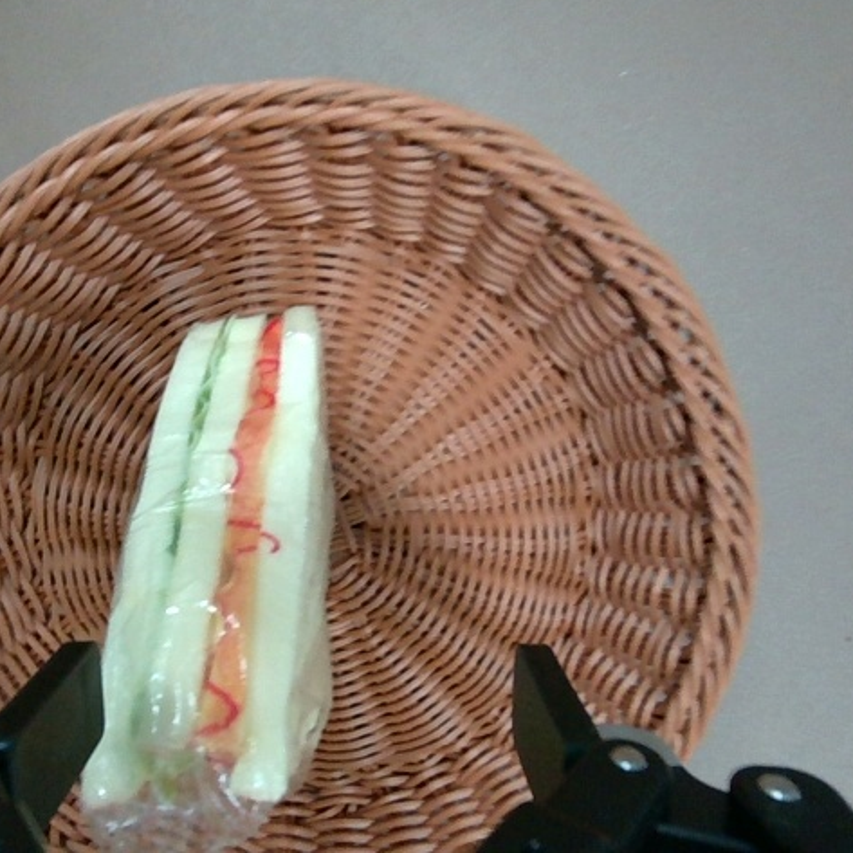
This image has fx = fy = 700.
Q1. The wicker basket @ (577, 458) — how much sideways and how much up or down to line up in millimetres? Roughly is fine.
A1. About 92 mm to the right and 24 mm up.

Q2. The wrapped sandwich @ (235, 565) — how much sideways and how much up or down to line up in millimetres? Roughly is fine.
A2. About 21 mm to the left and 15 mm up.

